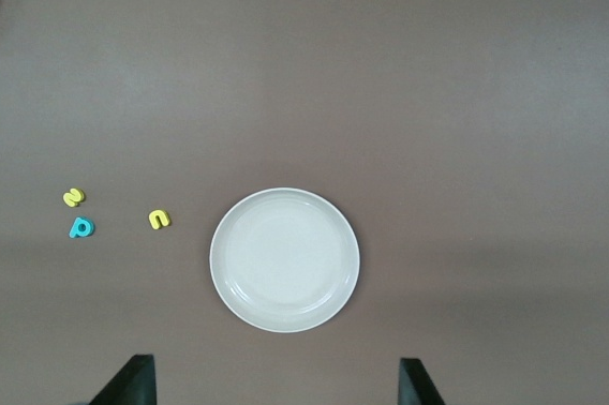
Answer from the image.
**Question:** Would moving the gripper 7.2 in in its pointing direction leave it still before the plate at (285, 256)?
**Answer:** Yes

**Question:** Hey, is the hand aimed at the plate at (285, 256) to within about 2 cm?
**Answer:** No

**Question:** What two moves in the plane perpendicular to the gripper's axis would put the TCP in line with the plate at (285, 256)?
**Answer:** Left 0.6 in; down 1.7 in

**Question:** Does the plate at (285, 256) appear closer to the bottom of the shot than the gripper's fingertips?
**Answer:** No

